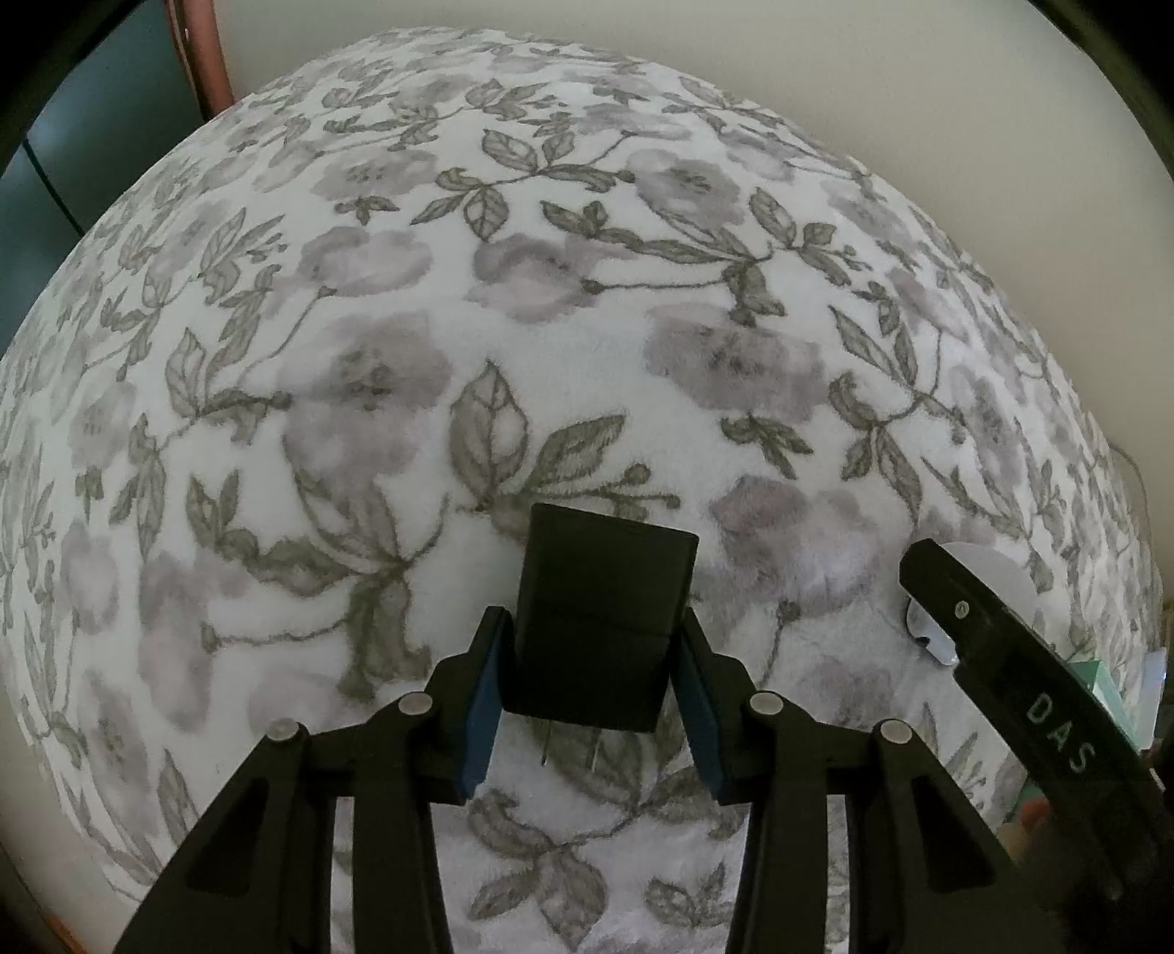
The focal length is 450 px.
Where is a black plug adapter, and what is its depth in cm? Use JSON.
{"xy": [605, 584], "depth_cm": 10.3}
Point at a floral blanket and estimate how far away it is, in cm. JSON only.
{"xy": [446, 282], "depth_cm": 15.5}
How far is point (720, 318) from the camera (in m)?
0.16
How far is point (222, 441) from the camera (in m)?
0.13
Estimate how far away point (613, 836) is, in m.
0.11
